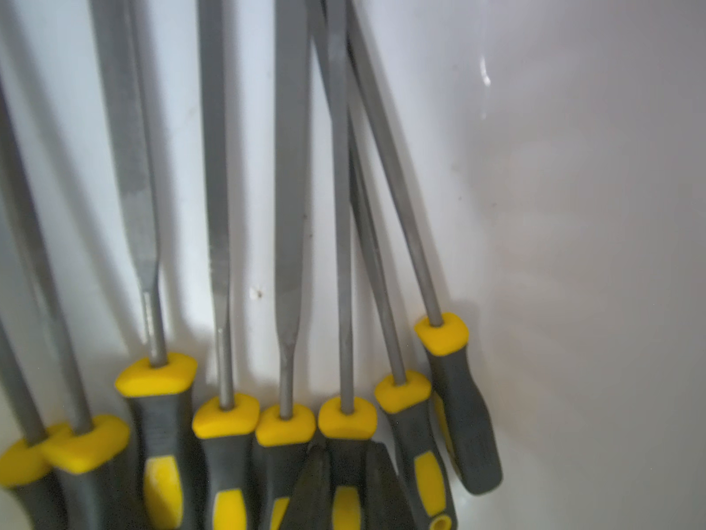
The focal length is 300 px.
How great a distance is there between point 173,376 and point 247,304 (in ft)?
0.08

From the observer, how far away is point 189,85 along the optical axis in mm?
64

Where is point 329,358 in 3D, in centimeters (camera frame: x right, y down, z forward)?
(-0.7, 2.6, 8.6)

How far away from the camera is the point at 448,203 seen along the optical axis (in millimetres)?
82

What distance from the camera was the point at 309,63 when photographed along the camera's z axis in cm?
6.8

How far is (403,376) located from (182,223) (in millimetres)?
71

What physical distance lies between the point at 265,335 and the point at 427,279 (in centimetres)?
4.7

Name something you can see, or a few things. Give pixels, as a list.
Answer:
- box wall (617, 229)

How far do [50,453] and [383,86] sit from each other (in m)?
0.11

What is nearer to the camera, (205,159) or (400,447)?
(205,159)

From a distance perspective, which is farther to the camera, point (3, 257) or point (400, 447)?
point (400, 447)

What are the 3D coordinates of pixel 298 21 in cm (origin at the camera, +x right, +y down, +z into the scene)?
(-1.2, -4.8, 6.5)

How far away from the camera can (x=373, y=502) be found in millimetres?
66

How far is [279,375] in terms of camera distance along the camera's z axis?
0.277 feet

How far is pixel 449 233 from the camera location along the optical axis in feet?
0.28

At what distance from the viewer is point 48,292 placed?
6.4 centimetres

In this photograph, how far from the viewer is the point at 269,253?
0.08 meters
